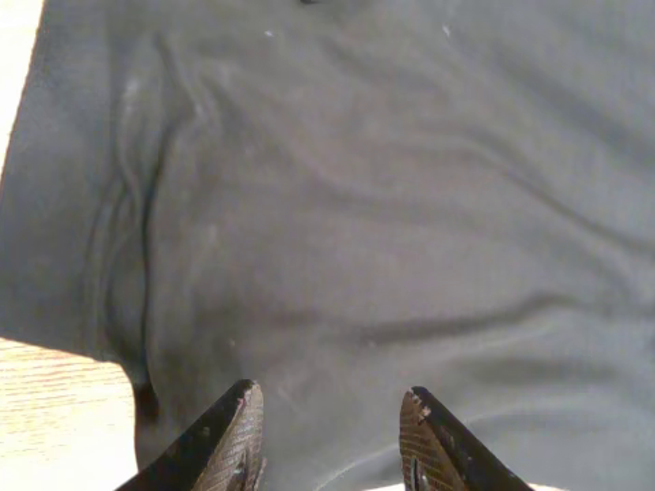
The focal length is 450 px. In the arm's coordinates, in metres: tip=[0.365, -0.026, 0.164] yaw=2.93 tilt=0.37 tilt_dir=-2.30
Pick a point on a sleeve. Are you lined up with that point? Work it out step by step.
Sleeve: pixel (59, 233)
Where the gripper would land: (277, 264)
Gap right in the image ≈ -0.118 m
Gap up in the image ≈ 0.020 m
Image right, in the arm's axes = (cos(yaw), sin(yaw)) = (cos(2.93), sin(2.93)) = (-0.978, 0.210)
Image up, in the arm's axes = (-sin(yaw), cos(yaw)) = (-0.210, -0.978)
Move = gap right × image right + gap up × image up = -0.118 × (-0.978, 0.210) + 0.020 × (-0.210, -0.978) = (0.111, -0.044) m
New position = tip + move = (0.365, -0.026) + (0.111, -0.044) = (0.476, -0.070) m
Length of the move = √(0.111² + (-0.044)²) = 0.119 m
Lined up (within 0.02 m)? 0.119 ≥ 0.02, so no
